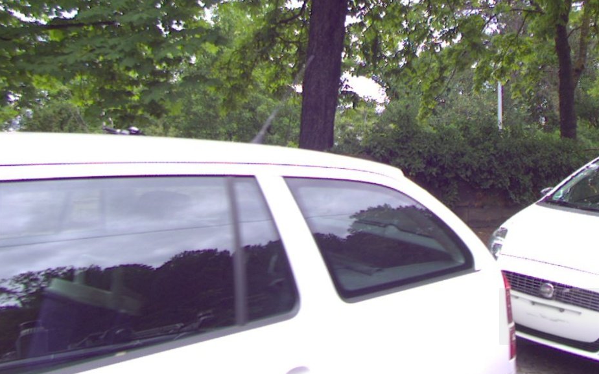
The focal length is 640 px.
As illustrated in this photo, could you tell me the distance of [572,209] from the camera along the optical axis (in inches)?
185

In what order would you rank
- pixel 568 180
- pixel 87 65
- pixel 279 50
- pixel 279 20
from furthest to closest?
pixel 279 50 → pixel 279 20 → pixel 87 65 → pixel 568 180

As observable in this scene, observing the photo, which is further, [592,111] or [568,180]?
[592,111]

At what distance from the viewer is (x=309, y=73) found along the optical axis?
28.2ft

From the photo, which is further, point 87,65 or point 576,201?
point 87,65

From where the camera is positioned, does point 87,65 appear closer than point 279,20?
Yes

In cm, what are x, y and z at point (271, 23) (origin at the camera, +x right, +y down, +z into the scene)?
(-47, -272, 1097)

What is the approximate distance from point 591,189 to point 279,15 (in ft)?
23.0

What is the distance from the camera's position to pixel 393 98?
41.7 m

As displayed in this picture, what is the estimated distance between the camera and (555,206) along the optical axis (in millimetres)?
4820

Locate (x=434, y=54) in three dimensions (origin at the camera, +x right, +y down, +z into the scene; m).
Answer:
(2.67, -2.52, 12.57)

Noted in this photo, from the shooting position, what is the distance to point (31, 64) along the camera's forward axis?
8.04 meters

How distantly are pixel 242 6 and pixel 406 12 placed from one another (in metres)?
3.03

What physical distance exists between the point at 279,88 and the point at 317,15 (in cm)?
429

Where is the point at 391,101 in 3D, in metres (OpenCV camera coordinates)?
(5.39, -4.81, 37.43)

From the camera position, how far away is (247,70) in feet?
39.4

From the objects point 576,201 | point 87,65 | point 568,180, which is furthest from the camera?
point 87,65

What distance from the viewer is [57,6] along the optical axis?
9.22m

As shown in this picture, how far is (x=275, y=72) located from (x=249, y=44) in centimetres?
136

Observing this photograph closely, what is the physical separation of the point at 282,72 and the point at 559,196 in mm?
8309

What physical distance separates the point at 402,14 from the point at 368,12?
0.59 metres

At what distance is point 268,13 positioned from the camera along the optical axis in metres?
10.9

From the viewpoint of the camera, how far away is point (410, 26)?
11.0 m
